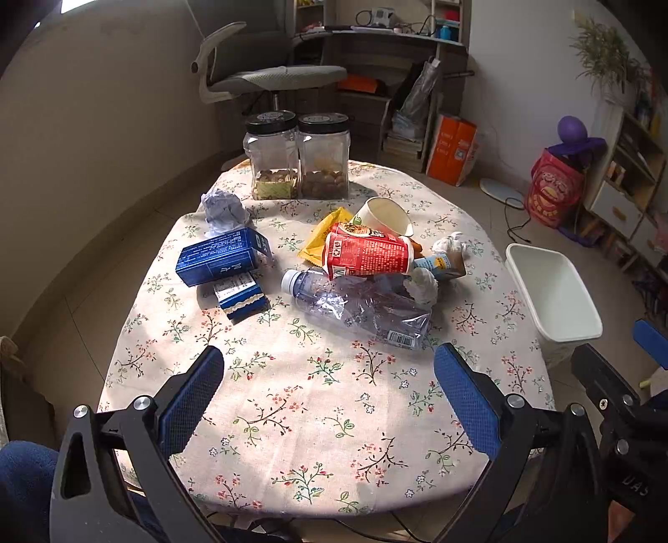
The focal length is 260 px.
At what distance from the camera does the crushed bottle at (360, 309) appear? 275 mm
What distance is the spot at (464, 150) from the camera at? 966 mm
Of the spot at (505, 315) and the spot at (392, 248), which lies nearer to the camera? The spot at (392, 248)
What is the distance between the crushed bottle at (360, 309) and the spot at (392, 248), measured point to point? 76 mm
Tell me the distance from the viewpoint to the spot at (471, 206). 984 mm
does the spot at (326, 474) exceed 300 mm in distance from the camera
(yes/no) No
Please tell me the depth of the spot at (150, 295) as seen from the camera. 326 mm
